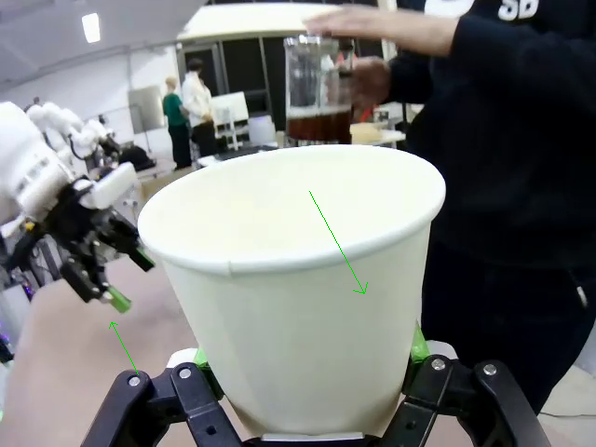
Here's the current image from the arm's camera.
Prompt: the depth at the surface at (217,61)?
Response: 6.05 m.

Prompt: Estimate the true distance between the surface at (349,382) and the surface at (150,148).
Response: 6.59 m.

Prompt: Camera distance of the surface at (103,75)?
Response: 4.98 m.

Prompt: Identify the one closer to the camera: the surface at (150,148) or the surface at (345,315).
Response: The surface at (345,315).

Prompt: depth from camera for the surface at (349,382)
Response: 0.08 m.

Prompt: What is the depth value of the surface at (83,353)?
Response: 0.45 m.

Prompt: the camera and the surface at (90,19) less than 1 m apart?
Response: No.

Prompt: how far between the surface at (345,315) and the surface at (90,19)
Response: 5.10 m.

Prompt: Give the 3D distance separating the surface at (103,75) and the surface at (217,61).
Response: 2.25 m.

